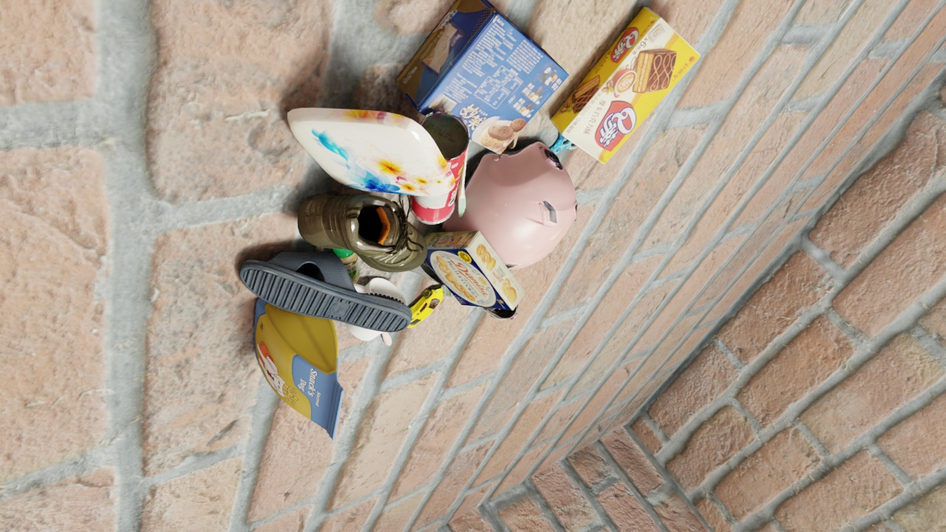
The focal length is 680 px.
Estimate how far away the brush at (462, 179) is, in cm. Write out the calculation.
Opposite edges: (466, 127), (463, 215)
Actual size parallel to the image plane ≈ 12.8 cm
Size in the image = √((466 - 463)² + (215 - 127)²) = 88 px
Distance = focal length × actual size / size in the image = 680 × 12.8 / 88 = 98.9 cm
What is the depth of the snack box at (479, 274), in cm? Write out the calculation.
Opposite edges: (427, 234), (515, 312)
Actual size parallel to the image plane ≈ 19.6 cm
Size in the image = √((515 - 427)² + (312 - 234)²) = 118 px
Distance = focal length × actual size / size in the image = 680 × 19.6 / 118 = 112.9 cm
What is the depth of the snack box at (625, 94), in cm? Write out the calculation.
Opposite edges: (674, 29), (572, 144)
Actual size parallel to the image plane ≈ 24.9 cm
Size in the image = √((674 - 572)² + (144 - 29)²) = 154 px
Distance = focal length × actual size / size in the image = 680 × 24.9 / 154 = 109.9 cm
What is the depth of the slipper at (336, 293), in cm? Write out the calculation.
Opposite edges: (239, 272), (411, 310)
Actual size parallel to the image plane ≈ 26.4 cm
Size in the image = √((411 - 239)² + (310 - 272)²) = 176 px
Distance = focal length × actual size / size in the image = 680 × 26.4 / 176 = 102.0 cm
